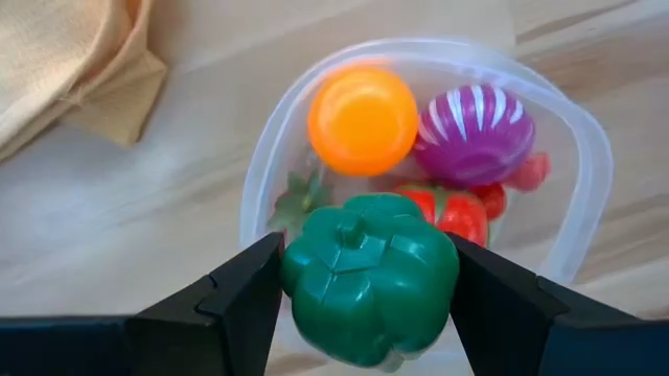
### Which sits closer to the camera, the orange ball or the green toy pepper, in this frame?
green toy pepper

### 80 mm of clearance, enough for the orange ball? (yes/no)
yes

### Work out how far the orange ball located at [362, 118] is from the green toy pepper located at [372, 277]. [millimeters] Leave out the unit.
90

